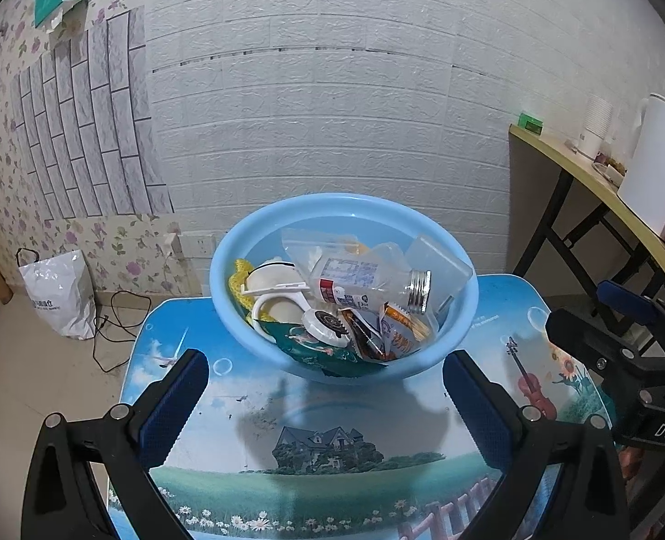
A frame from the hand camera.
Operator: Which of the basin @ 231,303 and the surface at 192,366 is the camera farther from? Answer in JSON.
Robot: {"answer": "basin @ 231,303"}
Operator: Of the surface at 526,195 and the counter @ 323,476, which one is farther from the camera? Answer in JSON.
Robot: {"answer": "surface at 526,195"}
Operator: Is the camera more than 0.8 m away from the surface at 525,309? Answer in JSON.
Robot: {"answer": false}
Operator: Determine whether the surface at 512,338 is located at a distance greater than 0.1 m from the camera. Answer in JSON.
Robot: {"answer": true}
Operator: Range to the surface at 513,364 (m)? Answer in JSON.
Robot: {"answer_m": 0.273}
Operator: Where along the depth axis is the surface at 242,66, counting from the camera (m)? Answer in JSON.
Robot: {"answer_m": 0.450}
